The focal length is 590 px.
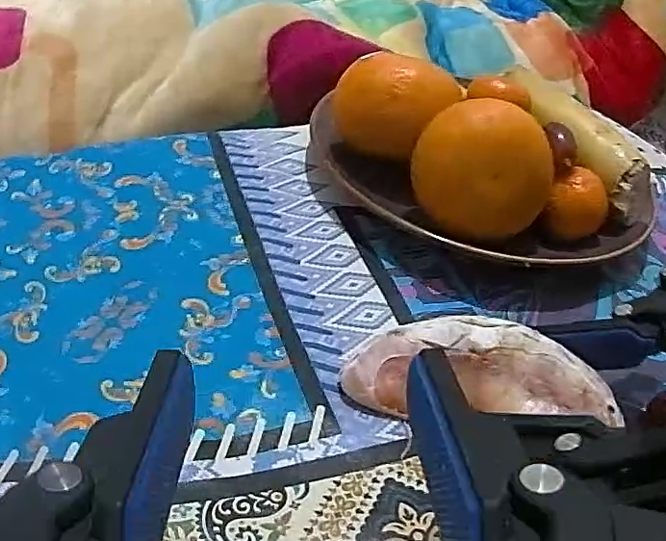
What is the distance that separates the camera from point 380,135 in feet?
0.881

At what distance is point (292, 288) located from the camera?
23.9 cm

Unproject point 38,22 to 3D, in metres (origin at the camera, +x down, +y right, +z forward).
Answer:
(-0.217, -0.262, 0.447)

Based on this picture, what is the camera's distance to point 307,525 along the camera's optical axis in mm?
162

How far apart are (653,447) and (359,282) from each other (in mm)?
142

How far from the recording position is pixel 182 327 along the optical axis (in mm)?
211

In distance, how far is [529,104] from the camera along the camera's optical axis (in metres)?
0.274

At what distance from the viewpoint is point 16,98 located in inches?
16.41

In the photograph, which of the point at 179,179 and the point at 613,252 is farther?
the point at 179,179

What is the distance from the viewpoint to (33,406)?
174 millimetres

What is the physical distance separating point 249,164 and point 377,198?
73 millimetres

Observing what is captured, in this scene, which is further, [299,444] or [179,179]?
[179,179]

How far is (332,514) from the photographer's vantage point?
16.5 cm

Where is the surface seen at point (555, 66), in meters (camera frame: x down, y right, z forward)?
(-0.230, 0.261, 0.622)

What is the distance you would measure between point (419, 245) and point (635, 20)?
591mm

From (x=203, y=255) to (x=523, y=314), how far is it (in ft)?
0.450

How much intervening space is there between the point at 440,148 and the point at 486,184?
0.024m

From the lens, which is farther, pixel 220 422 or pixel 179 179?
pixel 179 179

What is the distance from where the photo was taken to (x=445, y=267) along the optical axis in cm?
26.0

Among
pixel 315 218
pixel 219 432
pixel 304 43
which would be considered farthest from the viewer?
pixel 304 43

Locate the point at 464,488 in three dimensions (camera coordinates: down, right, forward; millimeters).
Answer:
(32, 19, 80)

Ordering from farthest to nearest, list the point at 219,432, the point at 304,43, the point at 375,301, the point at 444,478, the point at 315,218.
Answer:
the point at 304,43, the point at 315,218, the point at 375,301, the point at 219,432, the point at 444,478

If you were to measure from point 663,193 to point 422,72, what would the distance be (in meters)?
0.192
